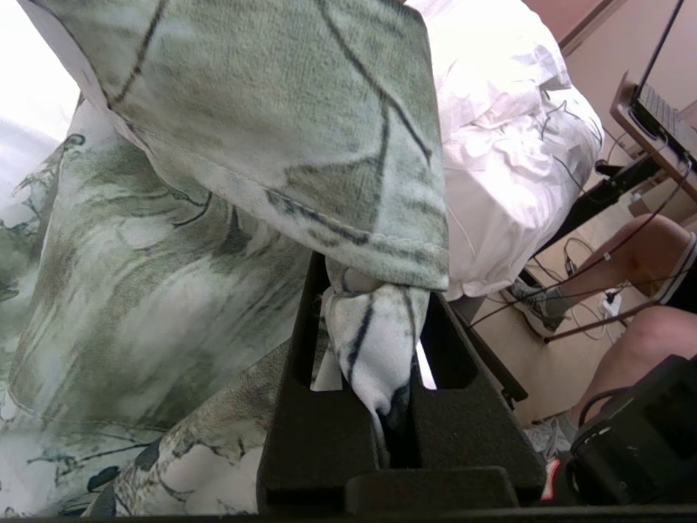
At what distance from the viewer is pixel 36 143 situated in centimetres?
39.2

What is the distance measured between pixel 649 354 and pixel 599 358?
2.737 ft

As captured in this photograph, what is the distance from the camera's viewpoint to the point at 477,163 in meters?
0.960

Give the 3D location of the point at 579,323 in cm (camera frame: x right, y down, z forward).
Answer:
(87.0, 23.6, 186.1)

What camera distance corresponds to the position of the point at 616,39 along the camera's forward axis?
3.338 m

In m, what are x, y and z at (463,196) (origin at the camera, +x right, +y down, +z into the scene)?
(0.229, -0.131, 0.986)

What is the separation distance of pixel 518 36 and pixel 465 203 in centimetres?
51.1

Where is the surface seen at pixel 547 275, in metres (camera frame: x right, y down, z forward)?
(0.795, 0.057, 1.974)

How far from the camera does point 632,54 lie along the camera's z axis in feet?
10.976

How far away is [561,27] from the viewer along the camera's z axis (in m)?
2.373

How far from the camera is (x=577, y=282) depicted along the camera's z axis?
5.150 ft

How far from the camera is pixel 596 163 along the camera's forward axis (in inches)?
54.07

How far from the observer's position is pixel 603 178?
4.575 feet

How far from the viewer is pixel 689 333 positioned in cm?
105.5

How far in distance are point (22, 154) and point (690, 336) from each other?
122.4 centimetres

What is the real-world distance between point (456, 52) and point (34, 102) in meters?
0.763

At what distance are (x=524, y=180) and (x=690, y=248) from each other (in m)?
0.721

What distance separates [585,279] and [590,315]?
1.543 feet
